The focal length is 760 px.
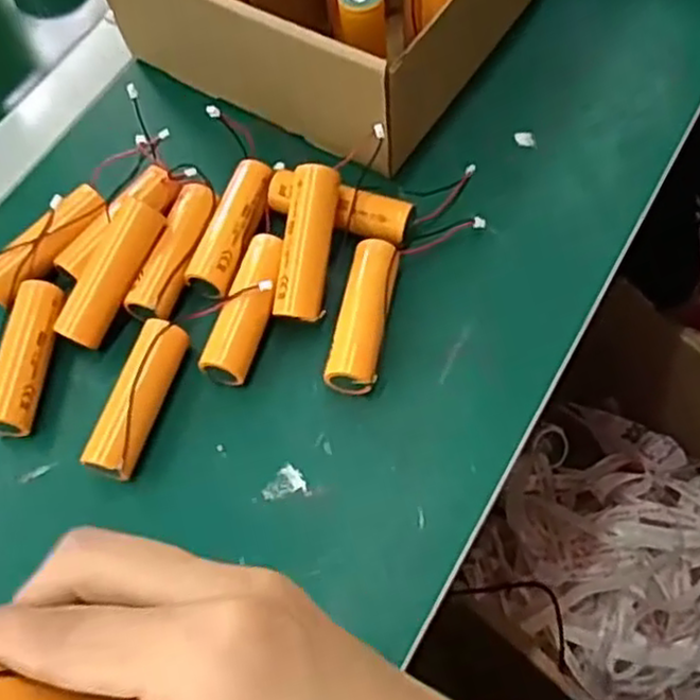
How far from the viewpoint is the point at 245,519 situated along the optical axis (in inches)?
12.70

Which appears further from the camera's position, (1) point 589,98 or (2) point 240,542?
(1) point 589,98

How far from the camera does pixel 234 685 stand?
143mm

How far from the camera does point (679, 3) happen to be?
45.7 centimetres

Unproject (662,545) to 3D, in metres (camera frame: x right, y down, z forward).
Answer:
(0.341, 0.213, 0.812)

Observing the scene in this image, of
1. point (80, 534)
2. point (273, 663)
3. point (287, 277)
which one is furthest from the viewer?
point (287, 277)

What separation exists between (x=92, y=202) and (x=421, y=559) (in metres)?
0.233

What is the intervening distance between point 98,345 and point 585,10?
0.341 meters

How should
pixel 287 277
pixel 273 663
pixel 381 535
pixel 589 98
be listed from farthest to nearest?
pixel 589 98, pixel 287 277, pixel 381 535, pixel 273 663

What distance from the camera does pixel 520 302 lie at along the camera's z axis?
363mm

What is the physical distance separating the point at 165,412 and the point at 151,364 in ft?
0.079

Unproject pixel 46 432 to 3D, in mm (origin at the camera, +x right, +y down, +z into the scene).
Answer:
(-141, 38, 352)

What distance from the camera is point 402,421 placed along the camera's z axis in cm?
33.8

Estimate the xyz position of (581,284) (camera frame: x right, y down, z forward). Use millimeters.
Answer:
(111, -31, 362)

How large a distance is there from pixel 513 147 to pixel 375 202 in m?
0.090

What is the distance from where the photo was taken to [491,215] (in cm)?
38.3

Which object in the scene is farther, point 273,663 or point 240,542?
point 240,542

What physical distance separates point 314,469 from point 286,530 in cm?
2.9

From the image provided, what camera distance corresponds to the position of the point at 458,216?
38.3cm

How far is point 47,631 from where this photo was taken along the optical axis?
162 mm

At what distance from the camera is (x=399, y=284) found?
36.9cm

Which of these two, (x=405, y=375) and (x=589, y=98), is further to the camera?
(x=589, y=98)

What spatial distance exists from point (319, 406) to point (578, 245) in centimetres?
15.0
